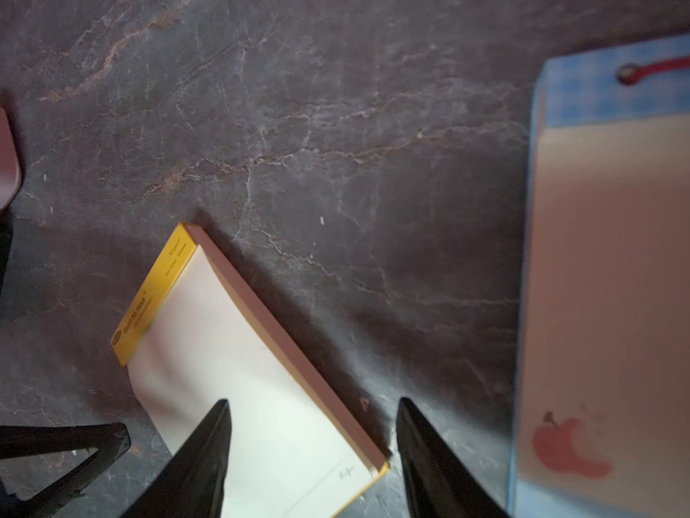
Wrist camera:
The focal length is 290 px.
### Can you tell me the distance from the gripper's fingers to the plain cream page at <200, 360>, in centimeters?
7.6 centimeters

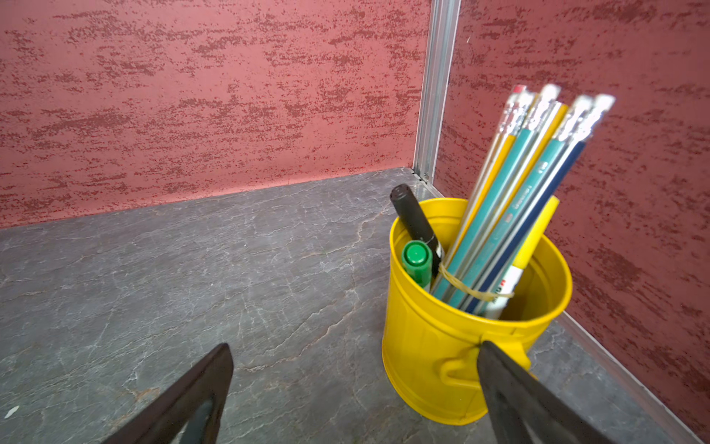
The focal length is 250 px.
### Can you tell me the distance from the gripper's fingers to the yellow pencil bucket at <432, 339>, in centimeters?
5.4 centimeters

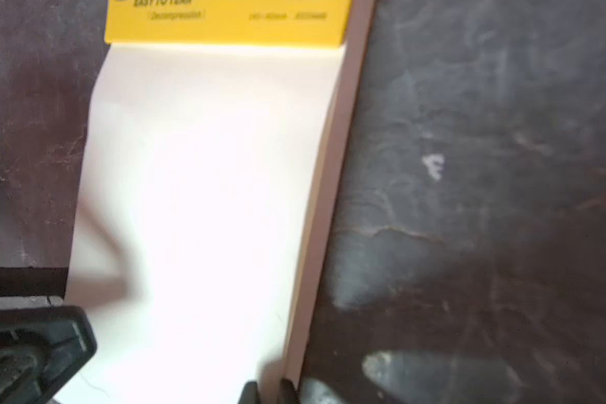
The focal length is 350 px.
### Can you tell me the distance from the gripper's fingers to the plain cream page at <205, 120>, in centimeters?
7.5 centimeters

